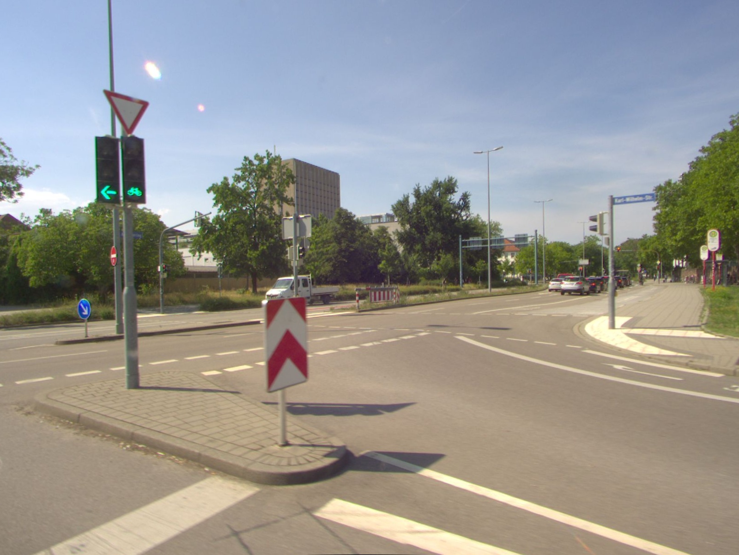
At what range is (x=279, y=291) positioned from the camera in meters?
33.2

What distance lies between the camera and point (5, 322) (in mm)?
22835

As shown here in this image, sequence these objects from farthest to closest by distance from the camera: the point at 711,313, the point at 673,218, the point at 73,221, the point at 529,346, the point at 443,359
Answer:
the point at 673,218 → the point at 73,221 → the point at 711,313 → the point at 529,346 → the point at 443,359

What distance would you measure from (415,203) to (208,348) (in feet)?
231

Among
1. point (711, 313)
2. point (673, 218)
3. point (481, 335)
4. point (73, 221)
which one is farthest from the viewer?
point (673, 218)

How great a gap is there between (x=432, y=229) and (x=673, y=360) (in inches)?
2754

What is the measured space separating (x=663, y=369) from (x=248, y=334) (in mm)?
10461

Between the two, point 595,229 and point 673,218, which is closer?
point 595,229

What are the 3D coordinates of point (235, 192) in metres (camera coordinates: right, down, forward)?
(-13.49, -8.21, 45.65)

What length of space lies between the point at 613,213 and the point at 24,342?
691 inches

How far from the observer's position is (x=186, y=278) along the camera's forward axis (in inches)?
2037

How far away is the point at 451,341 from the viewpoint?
36.3 ft

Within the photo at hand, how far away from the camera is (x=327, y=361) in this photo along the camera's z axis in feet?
28.0

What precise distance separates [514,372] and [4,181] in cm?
5485

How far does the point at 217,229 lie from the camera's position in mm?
45449

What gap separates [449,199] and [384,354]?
72.0 m

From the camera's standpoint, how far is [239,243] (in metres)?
43.8

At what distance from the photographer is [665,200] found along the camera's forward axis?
58151 millimetres

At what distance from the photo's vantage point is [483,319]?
627 inches

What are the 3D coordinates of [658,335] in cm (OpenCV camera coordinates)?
(726, 140, 1149)

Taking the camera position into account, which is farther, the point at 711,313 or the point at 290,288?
the point at 290,288

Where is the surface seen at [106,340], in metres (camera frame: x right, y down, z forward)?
(-7.87, 1.82, 13.40)
